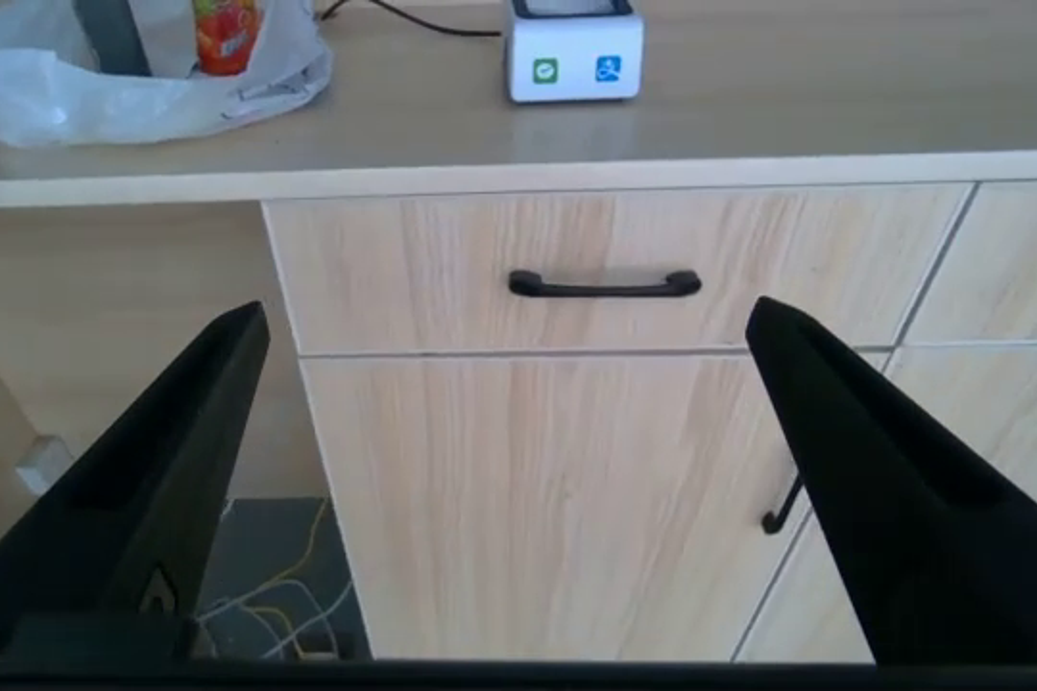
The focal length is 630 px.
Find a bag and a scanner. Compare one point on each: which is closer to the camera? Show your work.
Bag: at (123, 87), depth ≈ 33.5 cm
Scanner: at (571, 47), depth ≈ 40.6 cm
Depths: 33.5 < 40.6
Closer: bag
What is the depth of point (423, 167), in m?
0.353
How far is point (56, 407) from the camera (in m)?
1.031
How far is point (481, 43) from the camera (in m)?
0.533
